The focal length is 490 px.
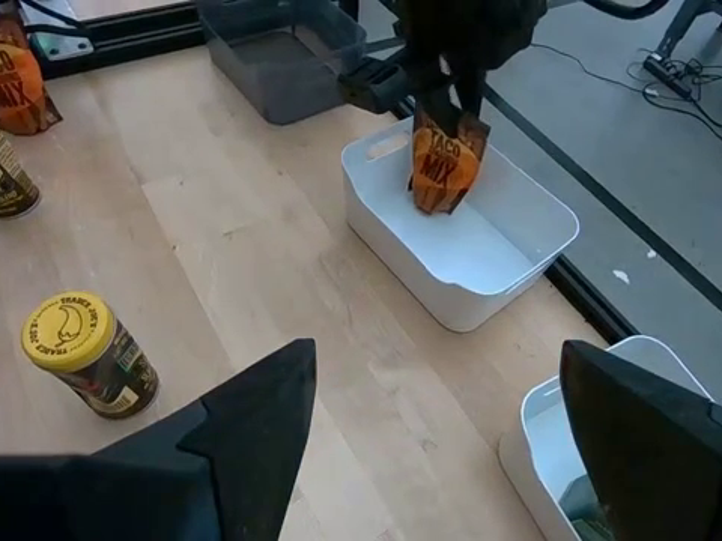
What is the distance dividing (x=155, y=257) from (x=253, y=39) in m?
0.37

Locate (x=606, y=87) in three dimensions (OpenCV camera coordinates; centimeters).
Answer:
(114.1, -84.7, 217.2)

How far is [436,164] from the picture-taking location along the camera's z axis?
44.9 centimetres

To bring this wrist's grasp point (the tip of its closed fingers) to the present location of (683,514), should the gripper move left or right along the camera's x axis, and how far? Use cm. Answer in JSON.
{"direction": "right", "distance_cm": 2.7}

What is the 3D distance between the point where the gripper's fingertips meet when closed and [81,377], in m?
0.28

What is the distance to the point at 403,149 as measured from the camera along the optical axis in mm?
493

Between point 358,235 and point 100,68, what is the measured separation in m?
0.40

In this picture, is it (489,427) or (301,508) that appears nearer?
(301,508)

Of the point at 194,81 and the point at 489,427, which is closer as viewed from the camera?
the point at 489,427

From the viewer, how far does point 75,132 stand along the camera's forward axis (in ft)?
1.79

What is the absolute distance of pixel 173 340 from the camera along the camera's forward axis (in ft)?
1.35

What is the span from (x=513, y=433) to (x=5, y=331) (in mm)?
407

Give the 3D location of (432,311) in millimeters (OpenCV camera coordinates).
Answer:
(64, 37, 431)

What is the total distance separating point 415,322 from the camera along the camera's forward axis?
43.5cm

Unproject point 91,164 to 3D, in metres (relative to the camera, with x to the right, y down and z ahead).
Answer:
(-0.279, -0.110, 0.519)

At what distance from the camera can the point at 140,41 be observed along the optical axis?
620mm

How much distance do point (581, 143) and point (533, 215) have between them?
1.71 m

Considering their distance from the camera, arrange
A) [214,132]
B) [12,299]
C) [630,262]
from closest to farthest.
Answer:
[12,299] < [214,132] < [630,262]

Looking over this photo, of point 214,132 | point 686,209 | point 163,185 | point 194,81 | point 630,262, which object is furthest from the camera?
point 686,209

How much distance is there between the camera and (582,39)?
2.40 metres

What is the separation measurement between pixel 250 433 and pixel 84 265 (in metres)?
0.44

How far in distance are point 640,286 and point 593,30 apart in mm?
1649

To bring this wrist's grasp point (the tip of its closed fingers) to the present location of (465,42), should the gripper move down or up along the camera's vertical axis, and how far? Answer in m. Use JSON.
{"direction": "up", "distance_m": 0.184}

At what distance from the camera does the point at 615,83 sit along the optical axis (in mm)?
2192

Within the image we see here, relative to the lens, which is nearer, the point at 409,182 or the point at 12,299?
the point at 12,299

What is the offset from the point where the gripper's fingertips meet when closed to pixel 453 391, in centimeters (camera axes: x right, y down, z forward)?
(6.0, 8.2, 29.1)

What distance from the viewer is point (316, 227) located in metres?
0.49
